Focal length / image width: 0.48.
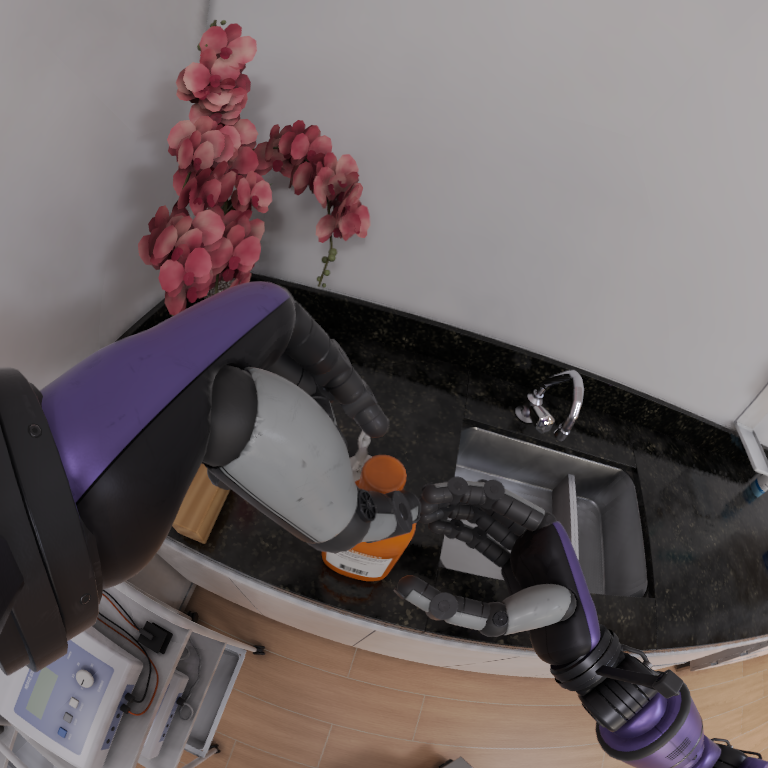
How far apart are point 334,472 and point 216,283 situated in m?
0.43

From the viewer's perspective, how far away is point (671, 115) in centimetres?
35.7

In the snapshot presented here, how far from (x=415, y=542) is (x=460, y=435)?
23.7cm

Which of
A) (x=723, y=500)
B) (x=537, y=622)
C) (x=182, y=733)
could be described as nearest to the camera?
(x=537, y=622)

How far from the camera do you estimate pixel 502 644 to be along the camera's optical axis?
40.9 centimetres

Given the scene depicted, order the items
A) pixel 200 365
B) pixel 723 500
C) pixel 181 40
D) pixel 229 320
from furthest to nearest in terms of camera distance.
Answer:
pixel 723 500, pixel 181 40, pixel 229 320, pixel 200 365

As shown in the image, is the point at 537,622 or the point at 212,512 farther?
the point at 212,512

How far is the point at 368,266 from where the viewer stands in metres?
0.73

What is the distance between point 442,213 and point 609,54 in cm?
43.8

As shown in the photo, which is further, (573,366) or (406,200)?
(573,366)

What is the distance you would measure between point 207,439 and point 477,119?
629 mm

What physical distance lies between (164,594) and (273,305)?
127.1 centimetres

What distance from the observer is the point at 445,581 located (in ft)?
1.55

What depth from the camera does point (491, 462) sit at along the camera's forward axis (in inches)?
30.87

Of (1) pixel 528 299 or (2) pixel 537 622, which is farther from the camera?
(1) pixel 528 299

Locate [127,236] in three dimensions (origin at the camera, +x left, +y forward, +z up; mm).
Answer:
(476, 522, 273)

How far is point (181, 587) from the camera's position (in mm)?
1054

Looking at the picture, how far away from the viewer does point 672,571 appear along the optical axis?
498 millimetres

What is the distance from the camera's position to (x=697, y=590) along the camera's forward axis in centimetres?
46.4

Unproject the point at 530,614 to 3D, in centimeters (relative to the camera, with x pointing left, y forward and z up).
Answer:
(-14.8, 29.7, -23.3)

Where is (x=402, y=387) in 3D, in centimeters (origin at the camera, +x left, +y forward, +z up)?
(-3.8, 74.2, -0.7)

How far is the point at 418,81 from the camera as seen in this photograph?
18.08 inches

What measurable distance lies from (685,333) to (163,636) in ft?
3.88
